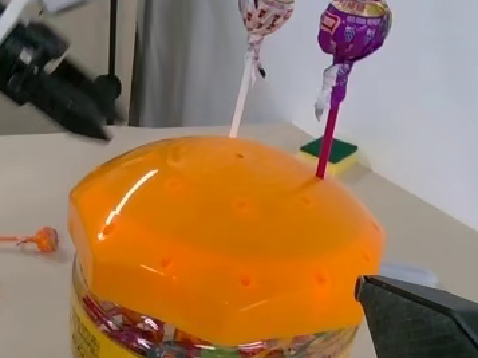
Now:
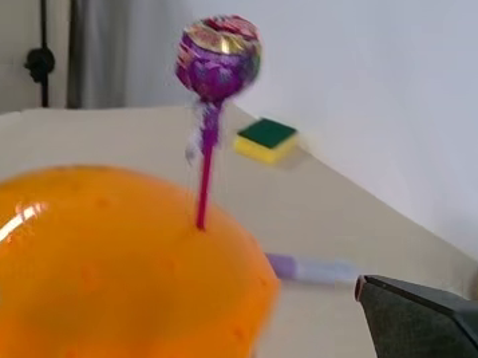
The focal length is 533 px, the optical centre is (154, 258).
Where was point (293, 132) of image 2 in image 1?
[354, 149]
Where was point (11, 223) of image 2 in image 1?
[138, 175]
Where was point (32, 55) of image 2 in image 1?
[101, 81]
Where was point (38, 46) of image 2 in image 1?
[106, 73]
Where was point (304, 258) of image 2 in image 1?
hidden
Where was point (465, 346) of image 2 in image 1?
on the gripper
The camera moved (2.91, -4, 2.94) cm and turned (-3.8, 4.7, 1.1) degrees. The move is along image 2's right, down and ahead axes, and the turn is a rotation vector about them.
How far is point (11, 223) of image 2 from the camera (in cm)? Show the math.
Match in image 1: (138, 175)
Lens distortion: small
Corrected for the turn = (138, 175) rotated by (3.8, -4.7, -1.1) degrees = (92, 138)
Parallax in y = 138 - 223 = -85 px
Pixels from centre = 138 - 258 = -120 px
Depth = (focal length · move down - pixels from centre · move ahead) / parallax = (533 · (-4) - (-120) · 2.94) / (-85) = (-2132 - (-352.8)) / (-85) = -1779.2 / (-85) = 20.9 cm
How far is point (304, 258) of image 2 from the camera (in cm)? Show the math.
Match in image 1: hidden, so can't triangulate
Depth by eye ≈ 57.7 cm
